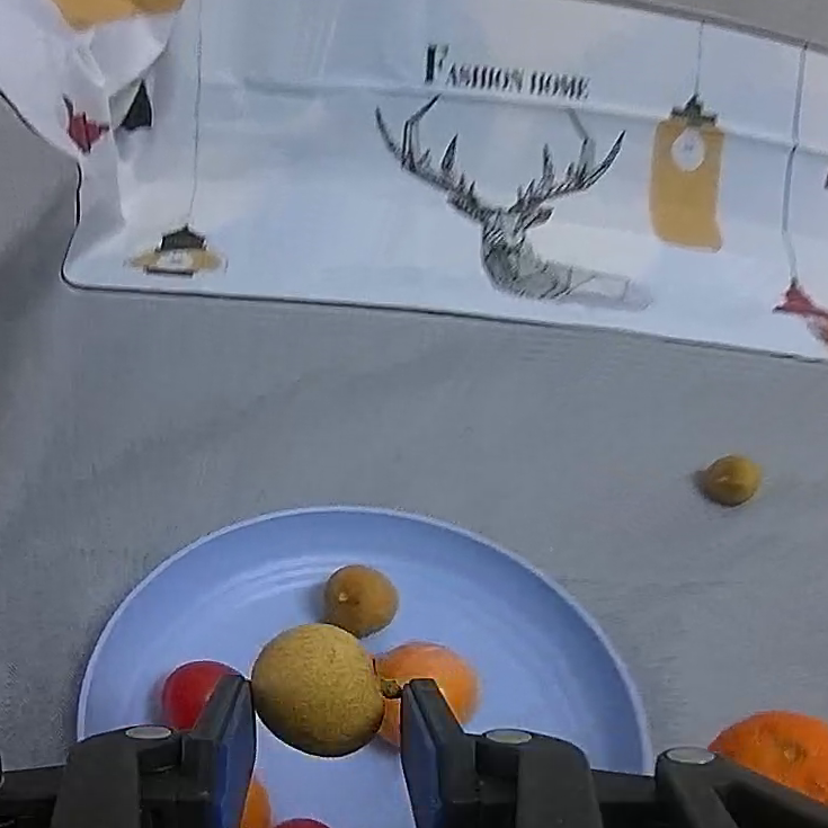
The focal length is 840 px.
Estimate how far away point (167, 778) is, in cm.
10.3
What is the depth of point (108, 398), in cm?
41.2
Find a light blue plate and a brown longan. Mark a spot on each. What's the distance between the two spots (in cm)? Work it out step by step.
Light blue plate: pixel (504, 599), depth ≈ 32.6 cm
Brown longan: pixel (359, 599), depth ≈ 31.2 cm
Offset across the image ≈ 5.8 cm
Depth offset = 32.6 − 31.2 = 1.4 cm
Total distance = √(offset across the image² + depth offset²) = √(5.8² + 1.4²) = 6.0 cm
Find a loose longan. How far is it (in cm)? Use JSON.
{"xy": [729, 481], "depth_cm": 40.4}
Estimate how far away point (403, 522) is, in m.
0.34
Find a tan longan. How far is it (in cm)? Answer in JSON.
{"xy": [318, 692], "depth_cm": 14.1}
